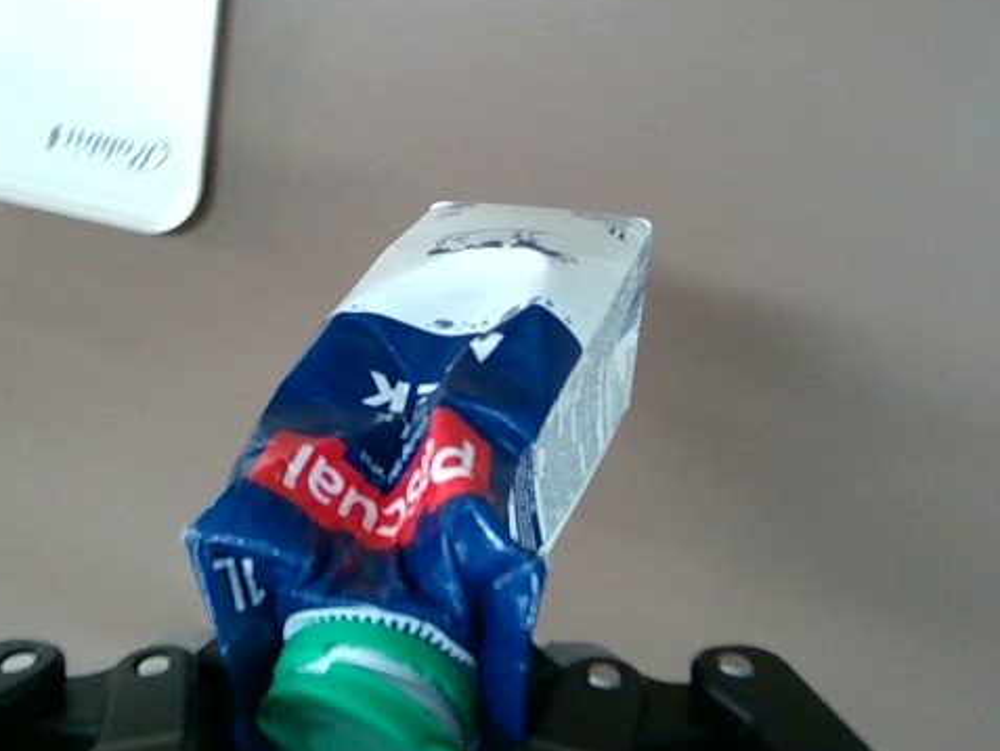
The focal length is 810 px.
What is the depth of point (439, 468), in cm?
12.3
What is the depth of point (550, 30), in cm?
44.5
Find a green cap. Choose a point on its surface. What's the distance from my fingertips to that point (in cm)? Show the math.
Where the fingertips would meet: pixel (387, 603), depth ≈ 16.4 cm
Green cap: pixel (370, 699), depth ≈ 10.2 cm
Ahead = object depth - fingertip depth = 10.2 - 16.4 = -6.2 cm
Right of the fingertips ≈ 0.2 cm
Down from the fingertips ≈ -1.0 cm
Total distance = √(ahead² + right² + down²) = √((-6.2)² + 0.2² + (-1.0)²) = 6.3 cm
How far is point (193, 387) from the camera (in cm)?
55.4
